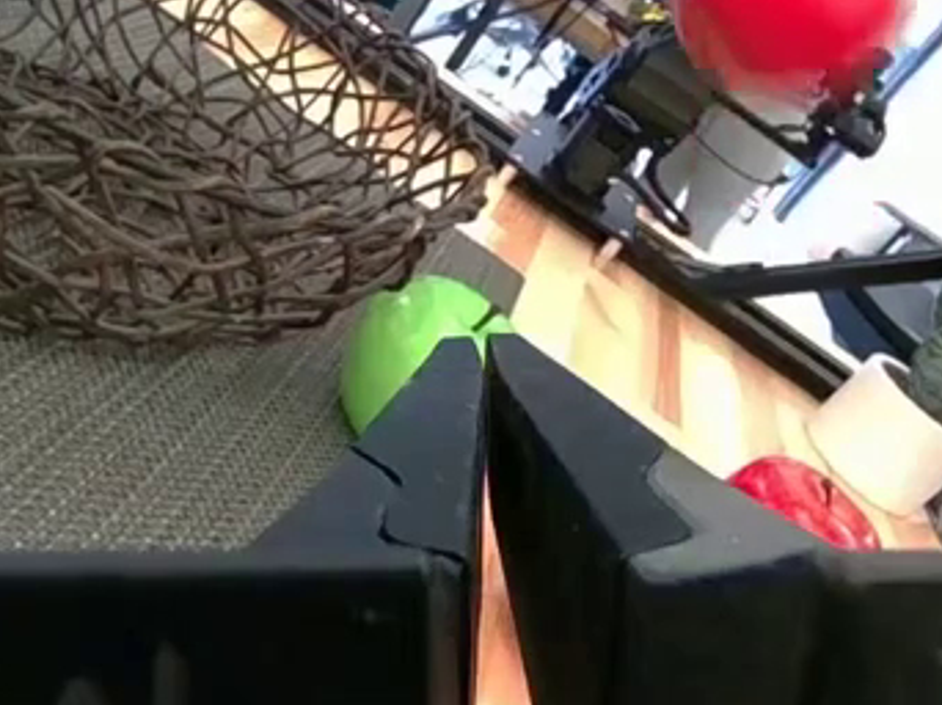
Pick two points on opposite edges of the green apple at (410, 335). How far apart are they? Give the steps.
Actual span ≈ 6.7 cm
Edges: (343, 378), (477, 295)
Apparent span = sqrt((477 - 343)^2 + (378 - 295)^2) = 158 px
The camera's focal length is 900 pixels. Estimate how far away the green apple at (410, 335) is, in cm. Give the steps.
Distance = focal length * actual span / apparent span = 900 * 6.7 / 158 = 38.2 cm
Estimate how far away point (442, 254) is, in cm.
56.7
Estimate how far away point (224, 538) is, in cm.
30.1
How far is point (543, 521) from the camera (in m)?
0.08
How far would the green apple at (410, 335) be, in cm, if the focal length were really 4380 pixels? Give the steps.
Distance = focal length * actual span / apparent span = 4380 * 6.7 / 158 = 185.7 cm
